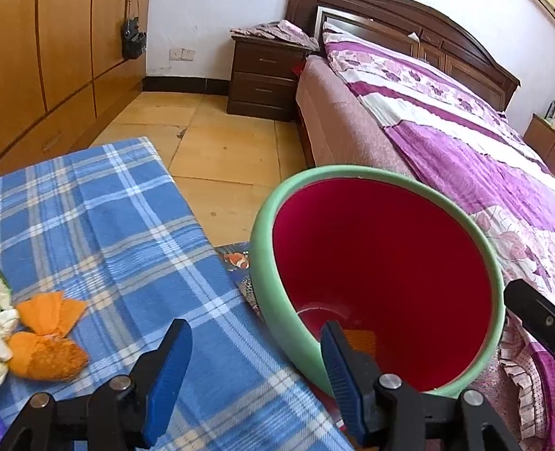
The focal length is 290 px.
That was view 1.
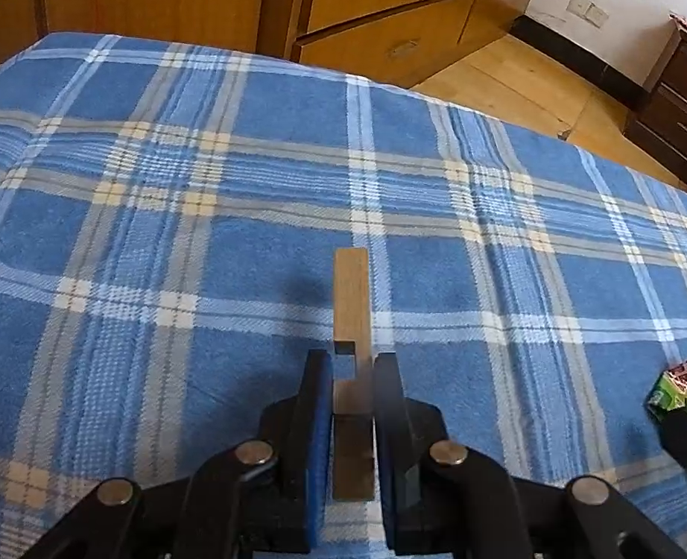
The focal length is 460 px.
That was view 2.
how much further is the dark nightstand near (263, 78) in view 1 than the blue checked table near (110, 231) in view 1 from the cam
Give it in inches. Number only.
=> 54.1
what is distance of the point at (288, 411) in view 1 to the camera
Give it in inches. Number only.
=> 5.8
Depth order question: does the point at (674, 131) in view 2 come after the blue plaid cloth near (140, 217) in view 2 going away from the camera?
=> yes
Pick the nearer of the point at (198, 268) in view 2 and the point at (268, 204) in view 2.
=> point at (198, 268) in view 2
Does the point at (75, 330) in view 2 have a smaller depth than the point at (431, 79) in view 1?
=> yes
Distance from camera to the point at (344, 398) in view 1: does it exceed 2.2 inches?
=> yes
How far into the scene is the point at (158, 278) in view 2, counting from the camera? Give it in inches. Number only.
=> 5.8
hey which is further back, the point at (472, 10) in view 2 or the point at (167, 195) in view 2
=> point at (472, 10) in view 2
